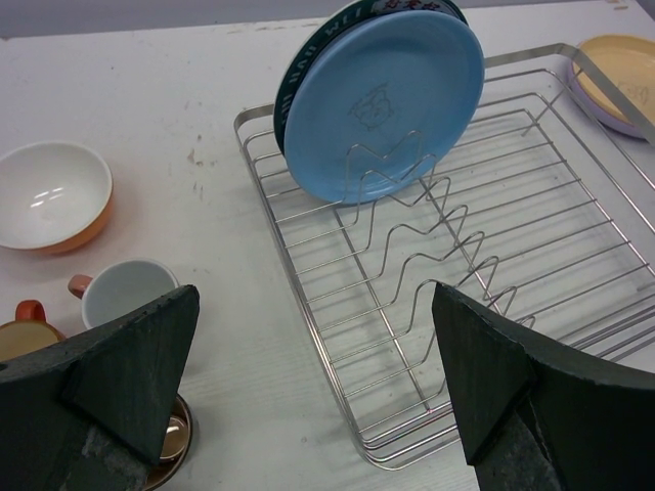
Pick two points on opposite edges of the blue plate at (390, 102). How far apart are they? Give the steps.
Physical span ≈ 19.0 cm
Edges: (301, 186), (463, 23)
Apparent span = √((463 − 301)² + (186 − 23)²) = 230 px
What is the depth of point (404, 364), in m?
0.378
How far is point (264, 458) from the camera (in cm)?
33.1
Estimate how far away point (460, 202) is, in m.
0.468
